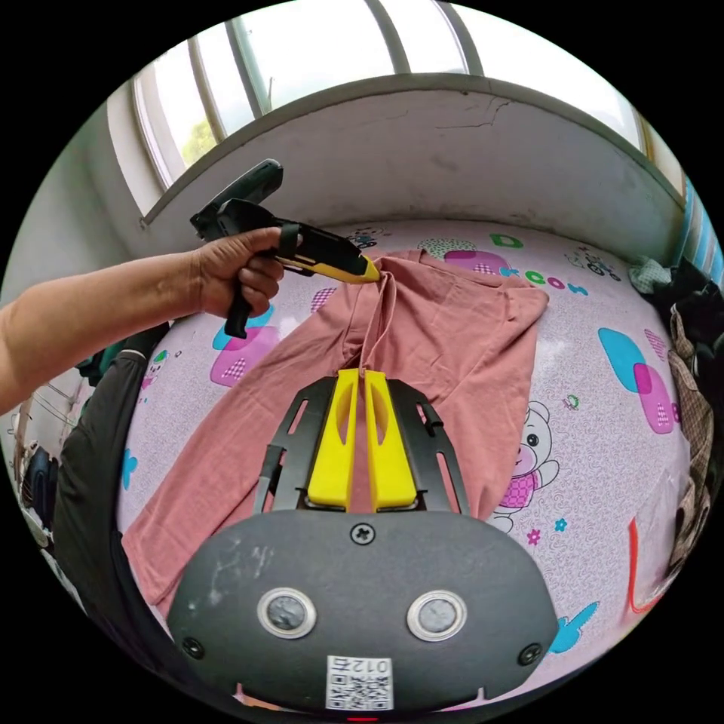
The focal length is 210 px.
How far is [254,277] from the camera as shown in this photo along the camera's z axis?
0.173 metres

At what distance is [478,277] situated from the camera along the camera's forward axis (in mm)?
335

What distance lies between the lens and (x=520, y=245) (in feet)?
1.338

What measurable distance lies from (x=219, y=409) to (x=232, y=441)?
0.059m

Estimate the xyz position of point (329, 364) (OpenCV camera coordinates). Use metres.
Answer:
(-0.042, -0.005, 0.273)

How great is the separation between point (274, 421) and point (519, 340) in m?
0.341

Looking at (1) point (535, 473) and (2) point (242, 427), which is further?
(2) point (242, 427)

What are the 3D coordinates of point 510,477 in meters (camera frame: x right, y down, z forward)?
(0.138, 0.102, 0.153)

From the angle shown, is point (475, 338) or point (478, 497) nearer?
point (478, 497)

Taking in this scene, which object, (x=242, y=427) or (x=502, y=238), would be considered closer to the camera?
(x=242, y=427)

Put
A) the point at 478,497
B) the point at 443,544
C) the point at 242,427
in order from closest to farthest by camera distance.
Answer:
the point at 443,544 < the point at 478,497 < the point at 242,427

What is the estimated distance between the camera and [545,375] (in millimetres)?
212

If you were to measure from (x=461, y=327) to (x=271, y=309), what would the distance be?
356mm

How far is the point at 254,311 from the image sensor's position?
0.194 m

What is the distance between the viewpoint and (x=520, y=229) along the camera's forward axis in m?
0.471

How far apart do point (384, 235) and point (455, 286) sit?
1.110 ft

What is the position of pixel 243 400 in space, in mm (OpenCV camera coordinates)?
(-169, 45, 272)

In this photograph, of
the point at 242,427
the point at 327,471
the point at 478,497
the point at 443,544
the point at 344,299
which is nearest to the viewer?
the point at 443,544

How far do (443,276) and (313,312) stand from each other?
237 mm

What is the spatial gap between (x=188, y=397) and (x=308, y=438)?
38.1cm

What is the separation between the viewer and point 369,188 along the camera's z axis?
0.538 metres

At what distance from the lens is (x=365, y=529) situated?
4.5 cm

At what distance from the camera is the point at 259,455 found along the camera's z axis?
22.0cm
